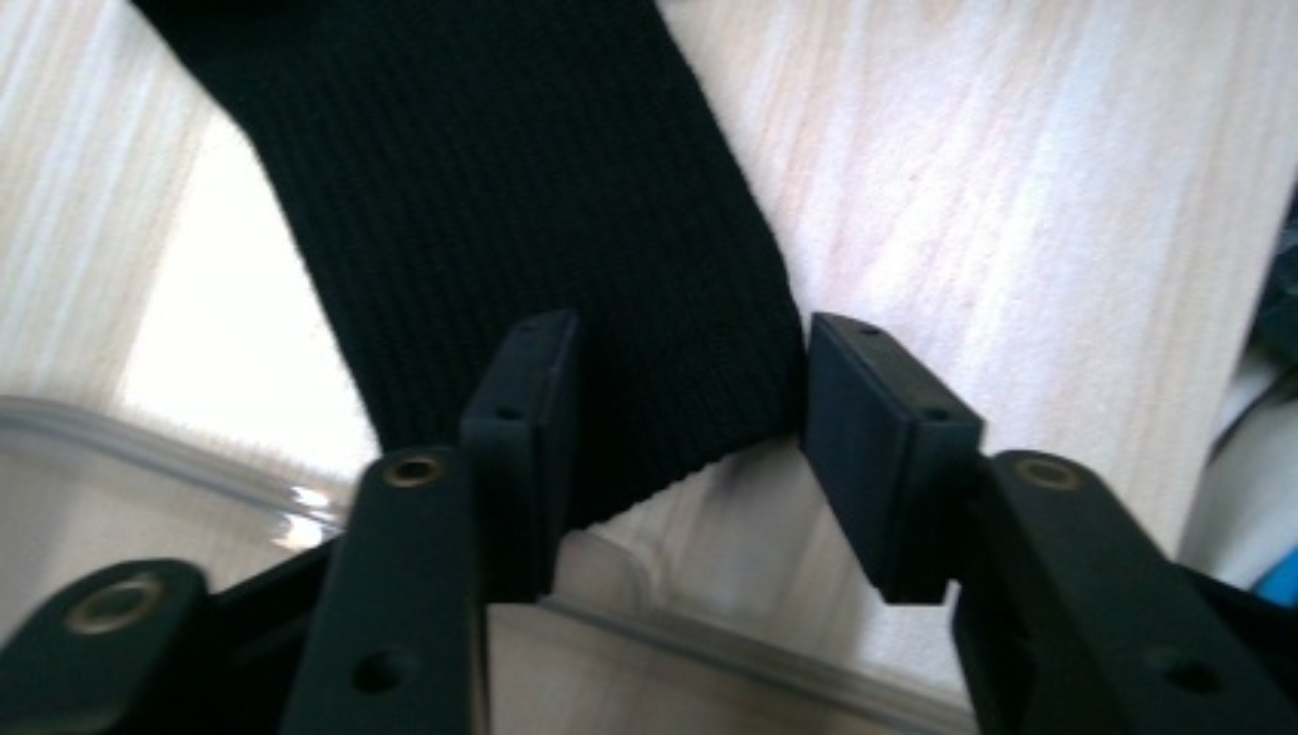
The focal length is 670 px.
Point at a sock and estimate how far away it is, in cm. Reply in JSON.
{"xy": [503, 169], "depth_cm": 11.5}
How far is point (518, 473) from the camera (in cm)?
7.2
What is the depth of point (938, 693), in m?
0.108
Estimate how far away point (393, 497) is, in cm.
6.6
